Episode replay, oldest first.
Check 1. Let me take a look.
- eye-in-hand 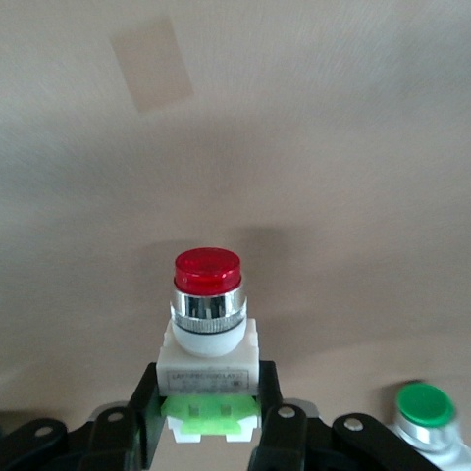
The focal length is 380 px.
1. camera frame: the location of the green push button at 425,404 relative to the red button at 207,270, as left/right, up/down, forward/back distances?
3.9 inches to the right, 2.7 inches down and 2.0 inches forward
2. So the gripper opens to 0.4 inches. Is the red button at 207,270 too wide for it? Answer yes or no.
yes
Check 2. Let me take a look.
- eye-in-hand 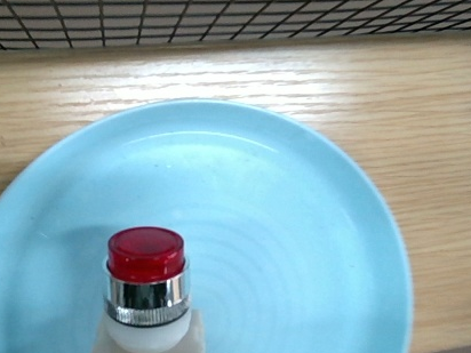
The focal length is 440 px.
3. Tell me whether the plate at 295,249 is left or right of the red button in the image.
right
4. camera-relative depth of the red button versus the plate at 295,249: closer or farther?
closer
